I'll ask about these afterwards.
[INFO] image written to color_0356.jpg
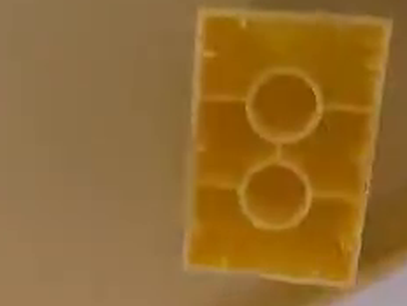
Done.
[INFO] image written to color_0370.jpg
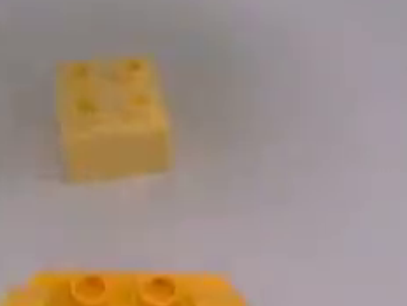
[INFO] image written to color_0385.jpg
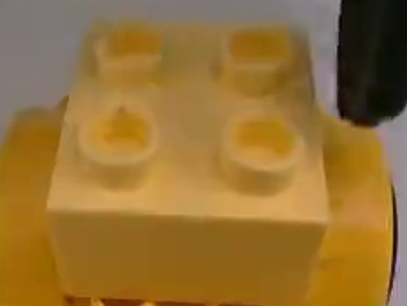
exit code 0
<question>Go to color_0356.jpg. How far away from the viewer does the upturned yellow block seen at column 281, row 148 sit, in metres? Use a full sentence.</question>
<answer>The distance between the lens and the upturned yellow block seen at column 281, row 148 is 0.126 metres.</answer>
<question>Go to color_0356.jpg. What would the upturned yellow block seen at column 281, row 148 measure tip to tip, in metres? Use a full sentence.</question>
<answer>The actual length of the upturned yellow block seen at column 281, row 148 is close to 0.048 metres.</answer>
